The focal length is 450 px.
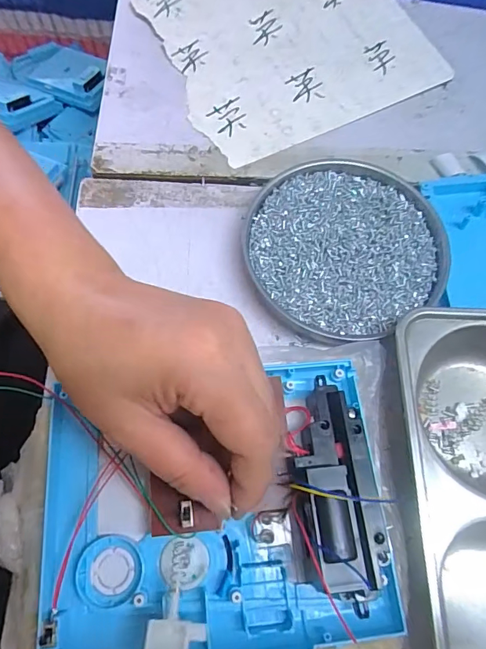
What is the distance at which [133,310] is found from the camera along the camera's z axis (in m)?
0.19

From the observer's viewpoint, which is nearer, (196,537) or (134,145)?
(196,537)

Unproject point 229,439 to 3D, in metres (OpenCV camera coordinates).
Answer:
(-0.005, 0.044, 0.170)

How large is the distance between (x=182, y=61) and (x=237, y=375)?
33.0cm

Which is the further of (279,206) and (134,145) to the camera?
(134,145)

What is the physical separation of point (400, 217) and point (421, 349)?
0.342 ft

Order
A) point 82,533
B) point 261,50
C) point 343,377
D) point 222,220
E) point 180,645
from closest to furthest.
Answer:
point 180,645, point 82,533, point 343,377, point 222,220, point 261,50

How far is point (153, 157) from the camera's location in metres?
0.34

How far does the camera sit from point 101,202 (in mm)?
334

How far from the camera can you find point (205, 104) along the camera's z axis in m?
0.37

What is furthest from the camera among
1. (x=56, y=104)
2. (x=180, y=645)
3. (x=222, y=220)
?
(x=56, y=104)

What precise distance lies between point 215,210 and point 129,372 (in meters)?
0.20

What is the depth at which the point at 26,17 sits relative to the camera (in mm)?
1055

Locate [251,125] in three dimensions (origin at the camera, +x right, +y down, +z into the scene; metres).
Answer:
(0.007, -0.160, 0.358)

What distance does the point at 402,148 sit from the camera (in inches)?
14.10

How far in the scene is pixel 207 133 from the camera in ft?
1.16

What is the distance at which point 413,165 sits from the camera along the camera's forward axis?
35.5cm

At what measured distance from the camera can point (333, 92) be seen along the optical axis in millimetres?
372

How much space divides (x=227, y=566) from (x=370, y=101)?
14.06 inches

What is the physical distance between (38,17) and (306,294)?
115.7 centimetres

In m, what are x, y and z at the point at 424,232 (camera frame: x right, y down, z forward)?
(0.127, -0.065, 0.313)

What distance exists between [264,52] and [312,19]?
0.06 m

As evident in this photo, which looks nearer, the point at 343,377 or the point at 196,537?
the point at 196,537
